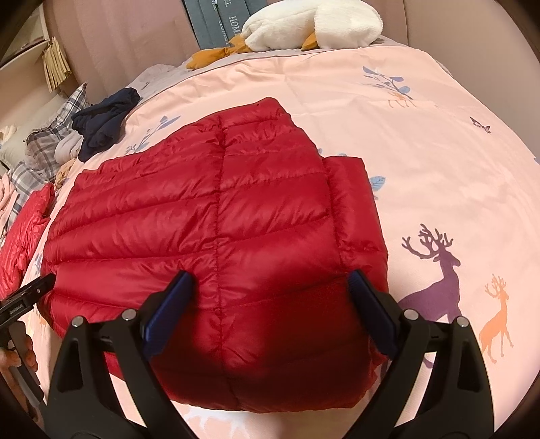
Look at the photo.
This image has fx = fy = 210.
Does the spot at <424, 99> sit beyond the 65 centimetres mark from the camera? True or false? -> false
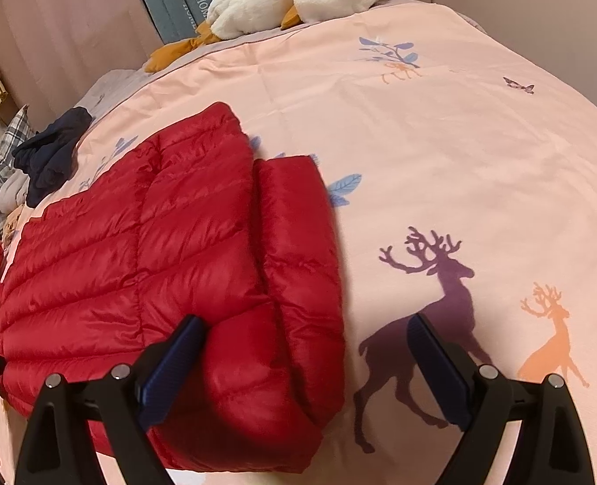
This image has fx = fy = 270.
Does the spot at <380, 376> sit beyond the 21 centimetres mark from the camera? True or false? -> false
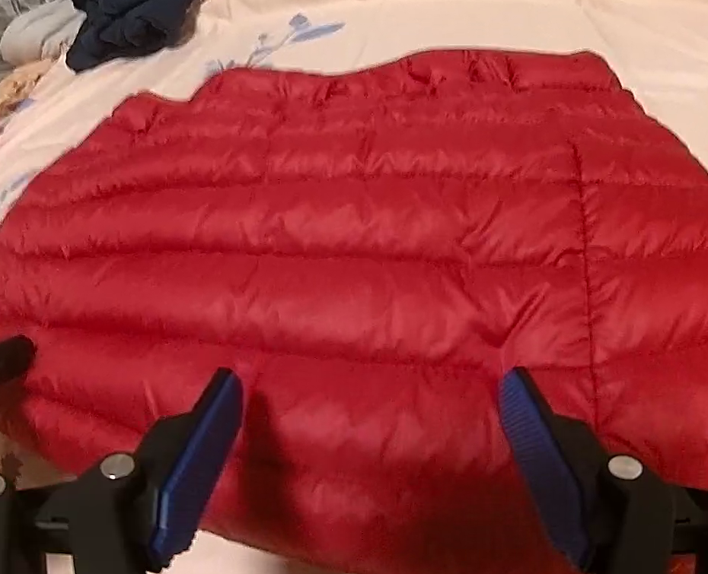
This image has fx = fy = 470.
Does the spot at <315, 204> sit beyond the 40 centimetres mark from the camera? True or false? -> false
